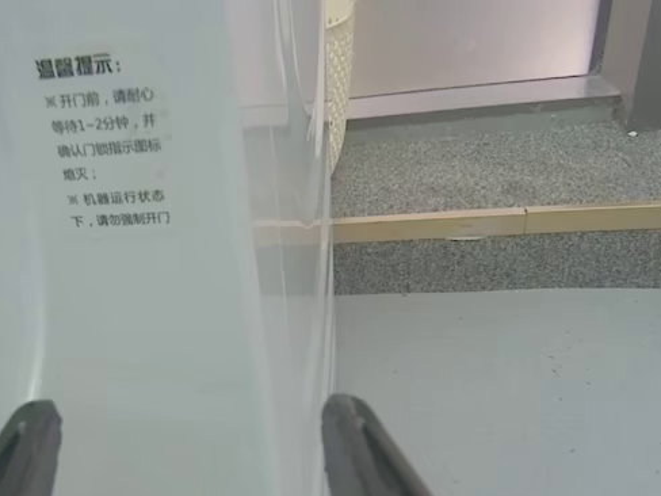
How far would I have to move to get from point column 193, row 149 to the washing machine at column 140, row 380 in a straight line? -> 8.1 centimeters
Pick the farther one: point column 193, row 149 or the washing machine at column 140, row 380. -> the washing machine at column 140, row 380
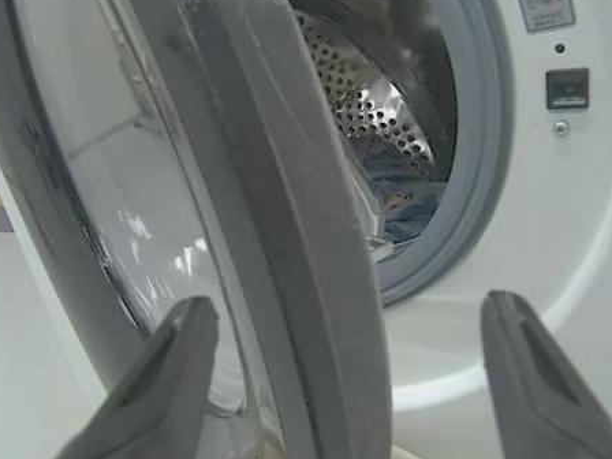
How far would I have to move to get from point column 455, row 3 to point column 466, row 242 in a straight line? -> 15.0 centimeters
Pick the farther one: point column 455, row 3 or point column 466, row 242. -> point column 466, row 242
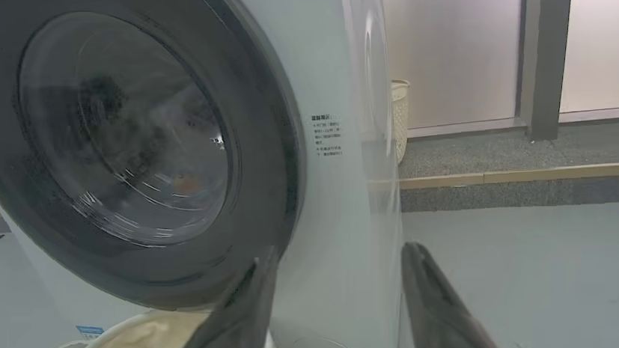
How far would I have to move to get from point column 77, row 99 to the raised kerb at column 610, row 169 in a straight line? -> 119.4 centimeters
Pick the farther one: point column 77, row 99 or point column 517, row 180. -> point column 517, row 180
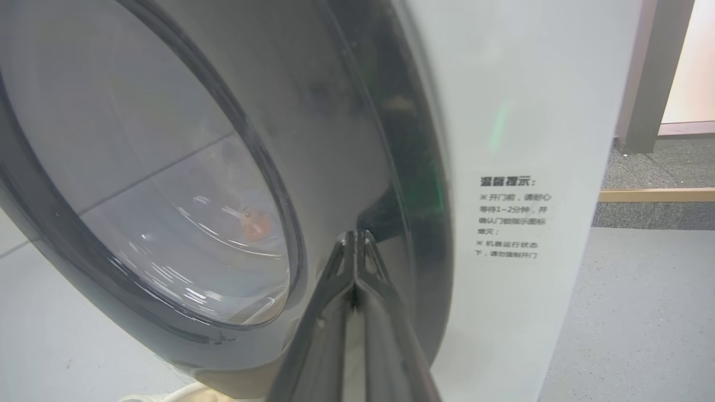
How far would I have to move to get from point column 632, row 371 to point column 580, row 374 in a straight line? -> 8.4 centimeters
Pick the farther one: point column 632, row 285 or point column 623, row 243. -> point column 623, row 243
